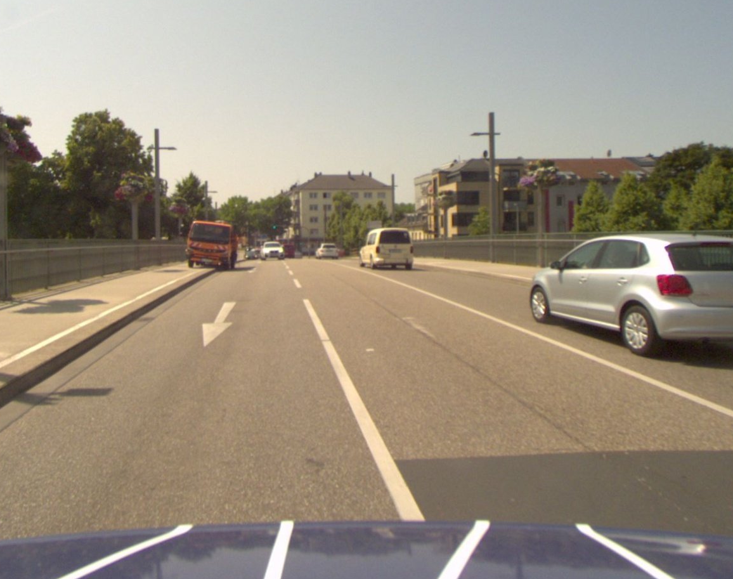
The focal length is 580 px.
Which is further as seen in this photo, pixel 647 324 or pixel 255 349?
pixel 255 349

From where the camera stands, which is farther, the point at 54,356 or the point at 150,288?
the point at 150,288

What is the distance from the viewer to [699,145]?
2595 inches

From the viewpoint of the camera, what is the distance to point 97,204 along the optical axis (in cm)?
5379

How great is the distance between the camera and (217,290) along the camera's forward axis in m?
16.4

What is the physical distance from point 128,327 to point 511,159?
246ft

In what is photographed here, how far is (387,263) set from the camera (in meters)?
23.9

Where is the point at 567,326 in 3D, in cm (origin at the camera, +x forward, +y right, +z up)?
(888, 278, -49)

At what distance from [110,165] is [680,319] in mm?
56299

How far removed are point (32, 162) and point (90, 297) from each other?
11.6 feet

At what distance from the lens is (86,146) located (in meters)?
53.4

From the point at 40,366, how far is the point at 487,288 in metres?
12.3

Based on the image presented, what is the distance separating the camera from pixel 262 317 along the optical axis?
11.1 m

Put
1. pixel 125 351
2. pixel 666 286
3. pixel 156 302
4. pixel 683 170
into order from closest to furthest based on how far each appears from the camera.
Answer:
pixel 666 286
pixel 125 351
pixel 156 302
pixel 683 170

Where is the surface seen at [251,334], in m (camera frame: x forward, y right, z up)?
(9.34, -1.96, -0.72)

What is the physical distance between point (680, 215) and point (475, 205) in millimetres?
21798

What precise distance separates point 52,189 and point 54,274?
4686 centimetres

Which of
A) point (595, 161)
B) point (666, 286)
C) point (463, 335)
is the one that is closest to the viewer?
point (666, 286)

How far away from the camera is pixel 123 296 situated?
13.7 meters

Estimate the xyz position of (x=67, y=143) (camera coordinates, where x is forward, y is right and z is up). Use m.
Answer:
(53.63, -30.51, 14.63)

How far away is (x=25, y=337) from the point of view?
8.18 metres

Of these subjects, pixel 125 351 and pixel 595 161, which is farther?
pixel 595 161

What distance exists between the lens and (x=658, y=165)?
6708 cm
